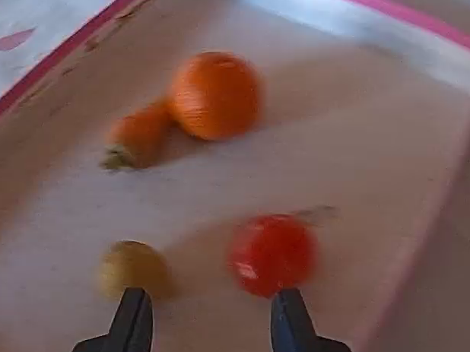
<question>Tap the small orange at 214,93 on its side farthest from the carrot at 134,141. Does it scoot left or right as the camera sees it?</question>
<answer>left</answer>
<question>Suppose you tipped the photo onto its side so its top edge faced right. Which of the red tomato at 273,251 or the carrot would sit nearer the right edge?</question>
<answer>the carrot</answer>
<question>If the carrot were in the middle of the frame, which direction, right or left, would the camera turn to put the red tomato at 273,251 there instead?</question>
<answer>right</answer>
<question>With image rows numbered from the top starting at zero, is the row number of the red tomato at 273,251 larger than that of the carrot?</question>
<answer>yes</answer>
